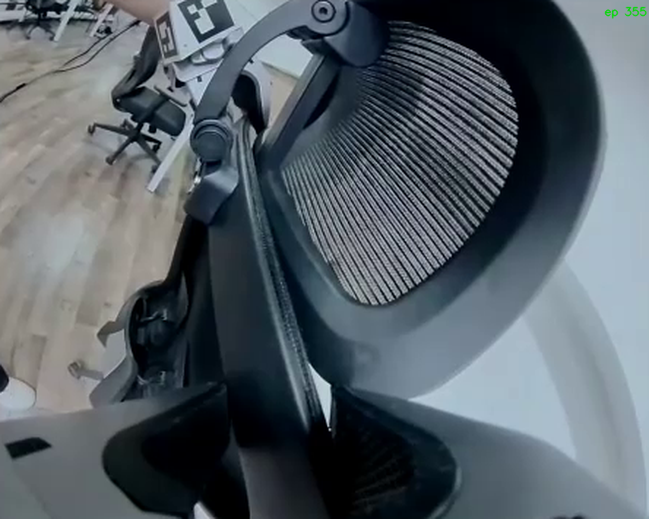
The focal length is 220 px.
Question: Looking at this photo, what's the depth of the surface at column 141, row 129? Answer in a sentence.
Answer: In camera coordinates, the surface at column 141, row 129 has a depth of 1.26 m.

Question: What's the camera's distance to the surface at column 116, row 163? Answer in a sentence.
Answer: From the lens, the surface at column 116, row 163 is about 1.12 m away.

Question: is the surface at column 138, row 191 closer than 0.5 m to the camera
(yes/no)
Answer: no

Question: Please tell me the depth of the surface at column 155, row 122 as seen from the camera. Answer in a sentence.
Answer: The photo places the surface at column 155, row 122 at a depth of 1.19 m.

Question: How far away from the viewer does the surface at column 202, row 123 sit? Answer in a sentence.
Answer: The distance from the camera to the surface at column 202, row 123 is 0.15 m.

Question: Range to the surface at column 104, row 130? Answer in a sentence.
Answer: From the viewpoint of this photo, the surface at column 104, row 130 is 1.13 m away.

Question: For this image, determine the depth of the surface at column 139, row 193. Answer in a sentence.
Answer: From where the picture was taken, the surface at column 139, row 193 is about 1.20 m away.

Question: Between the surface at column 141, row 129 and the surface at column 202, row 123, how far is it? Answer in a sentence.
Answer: The estimated distance from the surface at column 141, row 129 to the surface at column 202, row 123 is 1.95 m.

